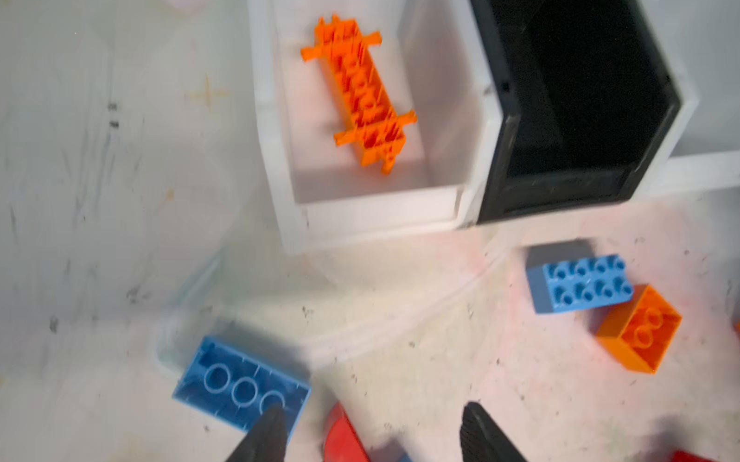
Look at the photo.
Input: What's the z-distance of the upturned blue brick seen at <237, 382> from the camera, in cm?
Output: about 16.6 cm
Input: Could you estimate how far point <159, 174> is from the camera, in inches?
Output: about 8.1 in
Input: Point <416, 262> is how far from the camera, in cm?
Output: about 21.8 cm
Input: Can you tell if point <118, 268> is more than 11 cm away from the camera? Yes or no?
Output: yes
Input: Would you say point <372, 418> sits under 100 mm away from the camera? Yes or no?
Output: no
